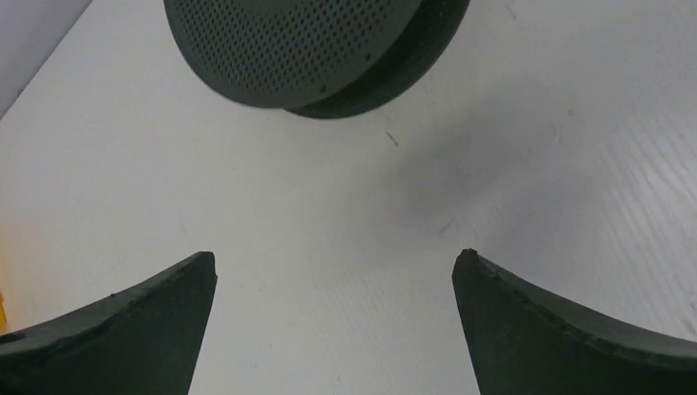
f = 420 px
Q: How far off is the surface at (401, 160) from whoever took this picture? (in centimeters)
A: It's roughly 28.3 centimeters from the lens.
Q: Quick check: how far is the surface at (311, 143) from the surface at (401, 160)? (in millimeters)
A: Around 73 millimeters.
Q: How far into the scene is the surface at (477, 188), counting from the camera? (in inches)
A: 10.2 inches, roughly.
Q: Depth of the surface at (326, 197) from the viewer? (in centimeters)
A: About 31.2 centimeters from the camera.
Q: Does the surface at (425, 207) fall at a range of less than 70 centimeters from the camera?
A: yes
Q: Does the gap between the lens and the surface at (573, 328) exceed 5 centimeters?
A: yes
